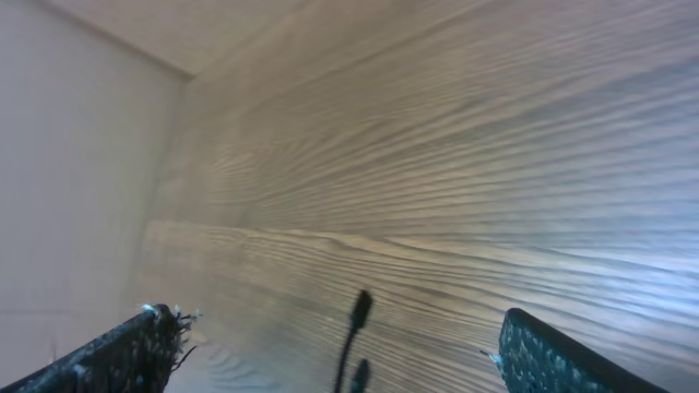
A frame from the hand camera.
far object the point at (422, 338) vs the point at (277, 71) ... the point at (277, 71)
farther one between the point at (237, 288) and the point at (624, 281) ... the point at (237, 288)
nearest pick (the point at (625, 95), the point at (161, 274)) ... the point at (625, 95)
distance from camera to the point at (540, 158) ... 24.2 centimetres
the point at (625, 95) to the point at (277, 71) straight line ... 47.5 centimetres
